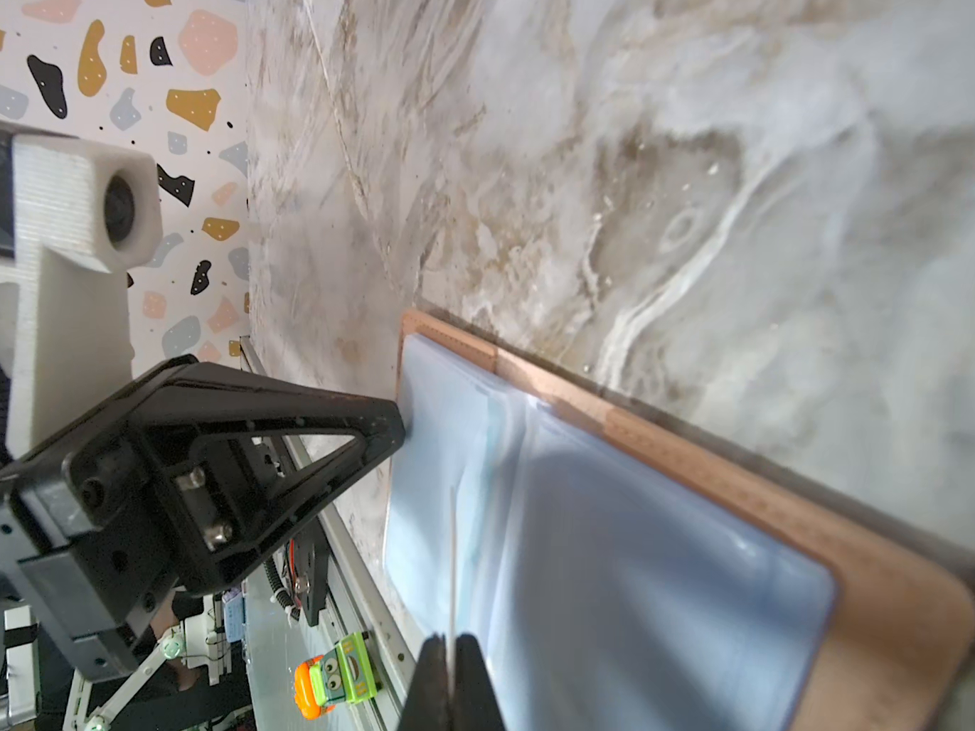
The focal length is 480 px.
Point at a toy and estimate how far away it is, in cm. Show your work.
Pixel: (334, 678)
Opposite edges: (294, 690), (371, 662)
Span in pixels = √((371 - 294)² + (690 - 662)²) = 82 px
Actual span ≈ 4.4 cm
Depth = focal length × actual span / span in pixels = 480 × 4.4 / 82 = 25.8 cm
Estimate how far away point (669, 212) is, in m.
0.092
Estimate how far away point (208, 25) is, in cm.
51.5
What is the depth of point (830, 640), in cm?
6.8
